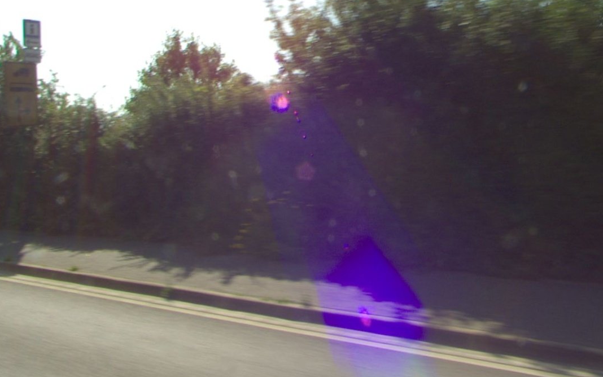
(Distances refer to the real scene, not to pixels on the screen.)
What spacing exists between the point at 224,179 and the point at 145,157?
2.04 metres

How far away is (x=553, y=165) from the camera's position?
7155mm

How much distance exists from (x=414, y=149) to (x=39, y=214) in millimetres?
9306

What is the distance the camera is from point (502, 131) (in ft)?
24.7

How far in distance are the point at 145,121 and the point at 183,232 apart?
2.36 meters

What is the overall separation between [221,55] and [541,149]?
58.7 feet

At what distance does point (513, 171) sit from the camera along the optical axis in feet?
24.7

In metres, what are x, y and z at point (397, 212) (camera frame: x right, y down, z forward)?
(1.45, 0.35, 8.39)

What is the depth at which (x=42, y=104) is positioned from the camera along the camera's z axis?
14960mm

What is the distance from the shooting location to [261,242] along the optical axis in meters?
8.97

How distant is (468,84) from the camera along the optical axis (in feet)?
24.8

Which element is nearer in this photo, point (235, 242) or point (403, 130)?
point (403, 130)

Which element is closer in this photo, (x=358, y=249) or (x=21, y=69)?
(x=358, y=249)

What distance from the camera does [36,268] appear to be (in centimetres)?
892

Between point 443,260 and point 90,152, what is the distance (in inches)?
322

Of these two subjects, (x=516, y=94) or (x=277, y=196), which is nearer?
(x=516, y=94)

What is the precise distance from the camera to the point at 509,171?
754 centimetres

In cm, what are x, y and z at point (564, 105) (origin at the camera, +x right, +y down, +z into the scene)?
(348, -105, 720)

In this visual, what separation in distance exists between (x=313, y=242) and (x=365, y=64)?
9.39 ft

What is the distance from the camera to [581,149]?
23.1 ft

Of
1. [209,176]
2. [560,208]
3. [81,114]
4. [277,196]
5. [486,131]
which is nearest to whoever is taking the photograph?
[560,208]

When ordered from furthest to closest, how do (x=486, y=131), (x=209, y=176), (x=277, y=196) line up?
(x=209, y=176) → (x=277, y=196) → (x=486, y=131)

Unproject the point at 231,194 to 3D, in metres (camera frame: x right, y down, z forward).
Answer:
(-1.26, 0.11, 10.09)
